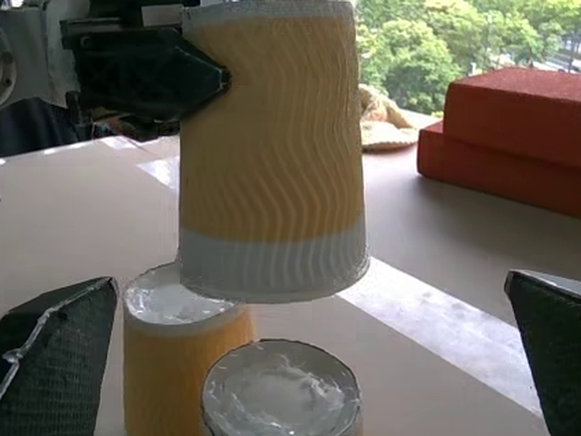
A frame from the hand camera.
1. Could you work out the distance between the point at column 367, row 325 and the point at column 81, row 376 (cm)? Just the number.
26.5
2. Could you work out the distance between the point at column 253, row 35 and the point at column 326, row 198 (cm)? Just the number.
5.5
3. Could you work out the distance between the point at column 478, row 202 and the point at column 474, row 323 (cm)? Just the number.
18.8
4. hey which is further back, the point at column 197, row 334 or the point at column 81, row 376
point at column 197, row 334
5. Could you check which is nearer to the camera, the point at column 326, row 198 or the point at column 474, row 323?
point at column 326, row 198
